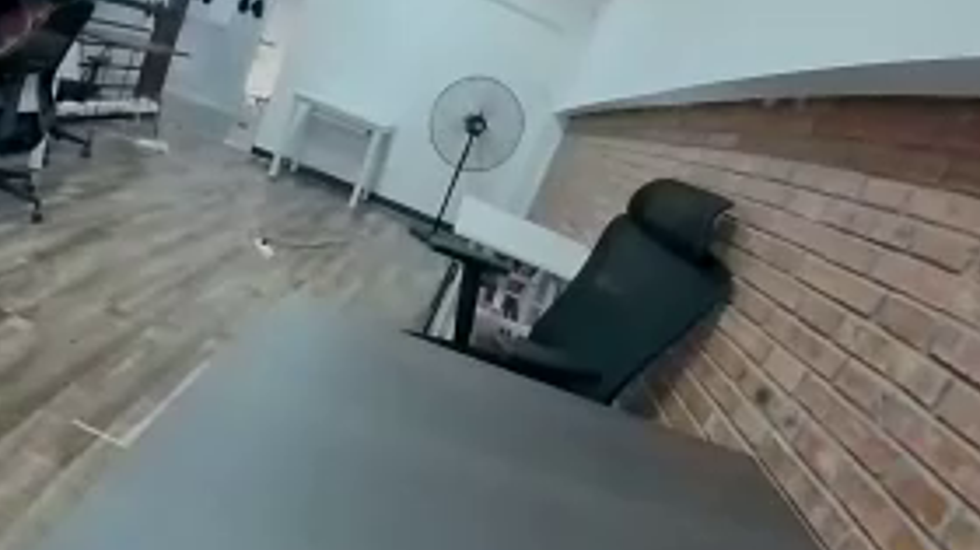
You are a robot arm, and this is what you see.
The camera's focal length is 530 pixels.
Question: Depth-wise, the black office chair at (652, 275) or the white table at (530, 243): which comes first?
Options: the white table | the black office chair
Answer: the black office chair

